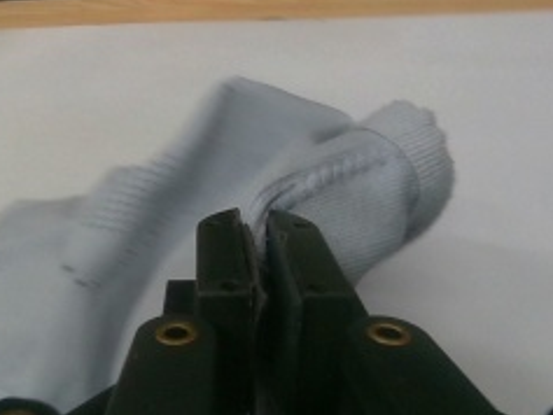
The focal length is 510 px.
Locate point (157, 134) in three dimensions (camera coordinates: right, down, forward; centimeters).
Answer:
(-8.1, -5.0, 33.7)

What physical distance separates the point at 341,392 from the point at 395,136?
0.094m

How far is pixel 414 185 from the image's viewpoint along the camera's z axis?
0.143 metres

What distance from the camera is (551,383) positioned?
207 mm

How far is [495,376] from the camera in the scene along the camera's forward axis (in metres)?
0.210

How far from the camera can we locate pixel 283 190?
13.1cm

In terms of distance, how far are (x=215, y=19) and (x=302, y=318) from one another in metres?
0.436

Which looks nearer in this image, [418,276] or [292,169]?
[292,169]

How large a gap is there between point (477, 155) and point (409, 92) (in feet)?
0.212

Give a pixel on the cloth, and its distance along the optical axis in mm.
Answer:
[176, 215], 197 mm

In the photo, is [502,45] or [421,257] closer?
[421,257]

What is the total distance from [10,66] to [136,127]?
178mm

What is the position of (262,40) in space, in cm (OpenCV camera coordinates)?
(-1.2, -12.7, 39.3)

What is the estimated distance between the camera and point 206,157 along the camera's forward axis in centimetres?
19.8

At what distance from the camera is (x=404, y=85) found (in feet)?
1.099

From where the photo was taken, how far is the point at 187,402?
5.6 cm

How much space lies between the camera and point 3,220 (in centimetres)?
27.6

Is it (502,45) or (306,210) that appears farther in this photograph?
(502,45)
